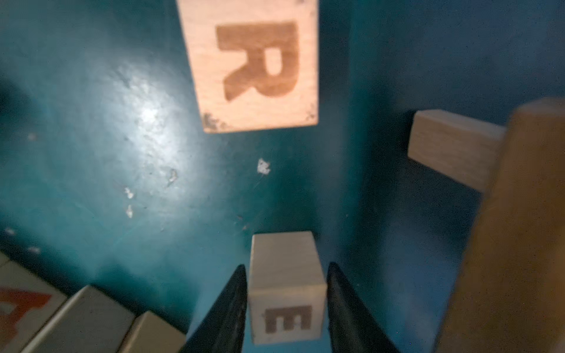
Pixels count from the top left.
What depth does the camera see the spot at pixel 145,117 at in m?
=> roughly 0.075 m
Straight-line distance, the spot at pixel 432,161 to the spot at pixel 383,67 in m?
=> roughly 0.039 m
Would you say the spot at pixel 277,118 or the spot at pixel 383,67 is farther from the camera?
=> the spot at pixel 383,67
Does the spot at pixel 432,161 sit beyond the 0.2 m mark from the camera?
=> no
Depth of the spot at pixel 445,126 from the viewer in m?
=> roughly 0.069 m
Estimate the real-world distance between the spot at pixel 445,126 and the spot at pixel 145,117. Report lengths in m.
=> roughly 0.109 m
